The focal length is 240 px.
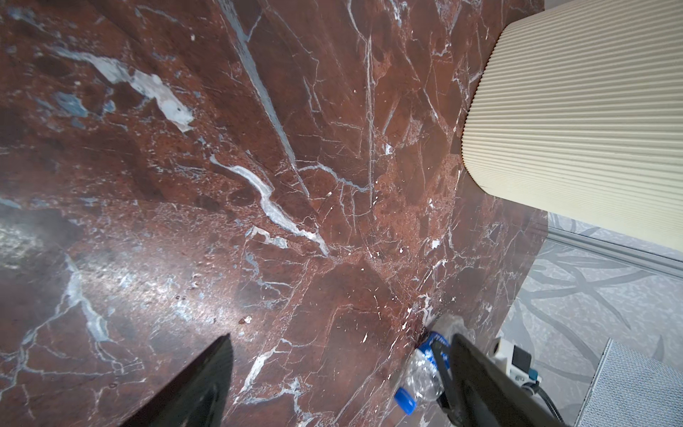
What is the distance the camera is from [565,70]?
0.792ft

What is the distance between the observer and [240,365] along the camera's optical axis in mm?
205

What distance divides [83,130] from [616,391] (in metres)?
0.974

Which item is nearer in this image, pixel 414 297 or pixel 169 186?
pixel 169 186

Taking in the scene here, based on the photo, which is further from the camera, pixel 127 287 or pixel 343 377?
pixel 343 377

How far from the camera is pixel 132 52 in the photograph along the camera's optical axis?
0.394ft

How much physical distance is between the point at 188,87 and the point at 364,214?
0.561 feet

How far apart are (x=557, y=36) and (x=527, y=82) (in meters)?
0.051

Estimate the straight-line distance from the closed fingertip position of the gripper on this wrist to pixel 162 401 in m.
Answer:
0.056

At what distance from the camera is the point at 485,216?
0.430 metres

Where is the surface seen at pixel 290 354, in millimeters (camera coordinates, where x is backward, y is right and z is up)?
(-236, -49, -130)

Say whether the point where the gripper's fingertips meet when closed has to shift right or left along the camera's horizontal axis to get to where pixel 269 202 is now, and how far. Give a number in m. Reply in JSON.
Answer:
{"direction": "left", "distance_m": 0.053}

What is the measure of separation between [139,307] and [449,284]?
0.418 meters

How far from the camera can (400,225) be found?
28.8cm

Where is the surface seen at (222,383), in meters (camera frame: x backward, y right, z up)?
(-0.087, -0.043, -0.058)

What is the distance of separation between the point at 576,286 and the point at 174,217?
1000mm

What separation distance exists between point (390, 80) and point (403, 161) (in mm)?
77

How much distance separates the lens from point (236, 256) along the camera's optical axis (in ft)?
0.585

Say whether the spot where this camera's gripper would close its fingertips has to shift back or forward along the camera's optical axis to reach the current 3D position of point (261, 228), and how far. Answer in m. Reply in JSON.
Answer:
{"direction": "forward", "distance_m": 0.090}

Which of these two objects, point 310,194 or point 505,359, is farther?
point 505,359

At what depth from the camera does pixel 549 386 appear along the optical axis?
25.18 inches

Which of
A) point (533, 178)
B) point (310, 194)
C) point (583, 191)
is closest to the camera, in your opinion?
point (310, 194)

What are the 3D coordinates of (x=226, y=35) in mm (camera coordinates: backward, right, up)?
(-141, -67, 98)

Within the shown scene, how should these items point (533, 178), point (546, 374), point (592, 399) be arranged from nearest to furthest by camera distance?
point (533, 178)
point (592, 399)
point (546, 374)

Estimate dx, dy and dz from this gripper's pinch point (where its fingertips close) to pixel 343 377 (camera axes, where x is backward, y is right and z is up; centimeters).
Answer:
(-20.5, 0.5, -14.1)

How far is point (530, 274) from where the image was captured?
0.788 metres

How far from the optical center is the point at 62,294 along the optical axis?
12.7cm
